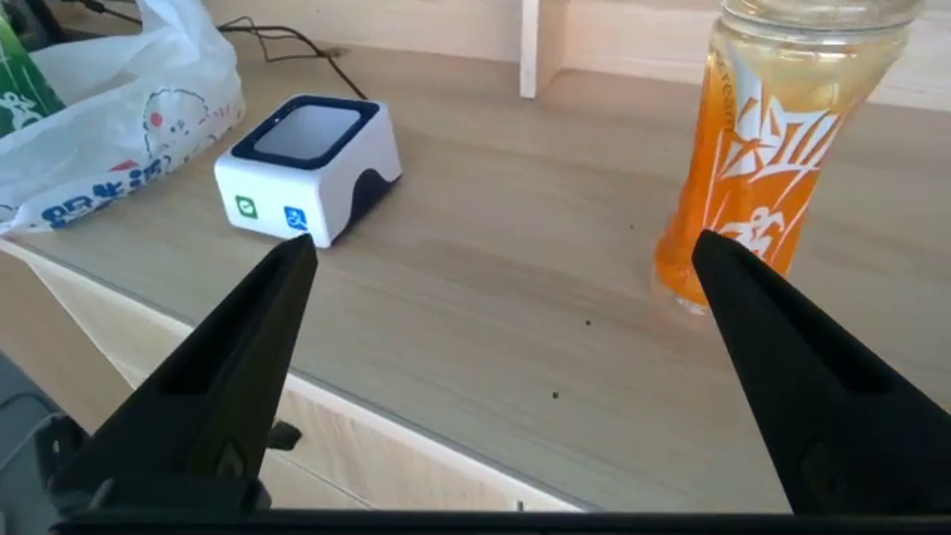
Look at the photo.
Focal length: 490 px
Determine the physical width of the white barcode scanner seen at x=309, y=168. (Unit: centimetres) 13.8 centimetres
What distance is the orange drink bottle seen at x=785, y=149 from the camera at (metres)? 0.202 metres
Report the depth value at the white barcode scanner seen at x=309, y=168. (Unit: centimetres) 31.6 centimetres
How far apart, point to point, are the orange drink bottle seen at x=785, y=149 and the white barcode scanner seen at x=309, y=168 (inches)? 10.3 inches
